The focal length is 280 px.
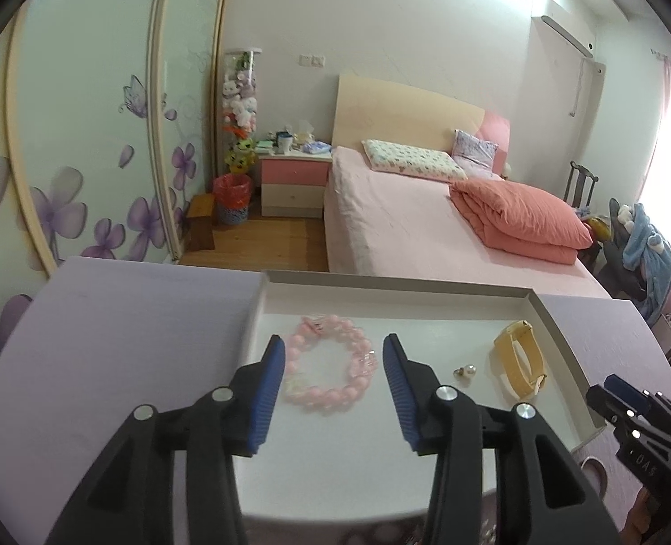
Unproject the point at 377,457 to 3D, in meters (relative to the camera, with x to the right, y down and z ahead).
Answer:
(0.030, 0.130, 0.160)

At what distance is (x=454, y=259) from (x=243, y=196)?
1.307m

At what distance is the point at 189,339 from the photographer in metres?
0.216

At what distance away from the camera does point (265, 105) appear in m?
1.672

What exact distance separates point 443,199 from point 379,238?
0.654m

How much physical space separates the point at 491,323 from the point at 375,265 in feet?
1.932

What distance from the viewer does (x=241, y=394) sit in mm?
76

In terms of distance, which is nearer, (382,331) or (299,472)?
(299,472)

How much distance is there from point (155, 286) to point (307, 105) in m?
1.882

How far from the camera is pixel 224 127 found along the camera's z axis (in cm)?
158.6

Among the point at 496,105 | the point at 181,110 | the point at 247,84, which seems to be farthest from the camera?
the point at 496,105

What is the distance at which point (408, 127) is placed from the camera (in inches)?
69.97

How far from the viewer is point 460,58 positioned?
146.6cm

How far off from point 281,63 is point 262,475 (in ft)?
6.920

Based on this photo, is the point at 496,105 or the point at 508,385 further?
the point at 496,105

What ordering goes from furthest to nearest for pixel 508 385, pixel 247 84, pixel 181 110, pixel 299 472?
pixel 247 84
pixel 181 110
pixel 508 385
pixel 299 472

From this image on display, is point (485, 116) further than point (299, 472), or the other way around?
point (485, 116)

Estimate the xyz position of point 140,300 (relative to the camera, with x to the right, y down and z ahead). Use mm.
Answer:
(-208, 29, 240)

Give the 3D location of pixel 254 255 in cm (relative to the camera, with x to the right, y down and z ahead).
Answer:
(-45.4, -9.5, 150.7)

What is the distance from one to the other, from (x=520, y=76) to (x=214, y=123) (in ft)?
8.329

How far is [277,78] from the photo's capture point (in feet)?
5.099

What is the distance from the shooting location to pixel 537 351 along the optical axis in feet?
0.722

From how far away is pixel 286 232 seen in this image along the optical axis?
1.726 meters
